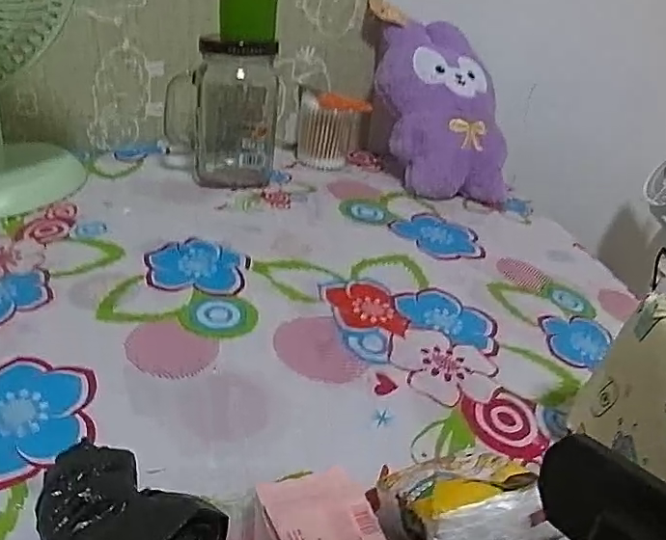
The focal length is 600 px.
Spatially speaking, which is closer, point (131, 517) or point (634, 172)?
point (131, 517)

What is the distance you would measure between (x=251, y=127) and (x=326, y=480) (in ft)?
1.262

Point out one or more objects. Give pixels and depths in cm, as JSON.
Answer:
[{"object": "toothpick pot", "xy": [323, 136], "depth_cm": 62.4}, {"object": "purple plush rabbit", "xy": [447, 112], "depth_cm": 59.9}]

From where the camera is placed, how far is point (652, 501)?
85 mm

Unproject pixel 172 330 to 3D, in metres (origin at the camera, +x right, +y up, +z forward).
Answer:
(-0.094, -0.035, 0.341)

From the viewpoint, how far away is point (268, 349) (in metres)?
0.338

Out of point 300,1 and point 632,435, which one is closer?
point 632,435

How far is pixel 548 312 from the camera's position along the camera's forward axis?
43.9 cm

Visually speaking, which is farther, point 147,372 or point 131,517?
point 147,372

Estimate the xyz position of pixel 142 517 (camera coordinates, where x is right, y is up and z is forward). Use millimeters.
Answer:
(-62, -81, 176)

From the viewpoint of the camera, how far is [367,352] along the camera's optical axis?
350 millimetres

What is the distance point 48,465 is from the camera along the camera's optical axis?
235 millimetres

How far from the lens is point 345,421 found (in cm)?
29.5

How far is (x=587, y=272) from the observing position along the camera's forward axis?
1.727 ft

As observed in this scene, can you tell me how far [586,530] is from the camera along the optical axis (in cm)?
9.7

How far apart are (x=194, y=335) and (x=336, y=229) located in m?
0.196

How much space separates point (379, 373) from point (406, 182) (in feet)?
1.054

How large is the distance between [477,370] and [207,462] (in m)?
0.178
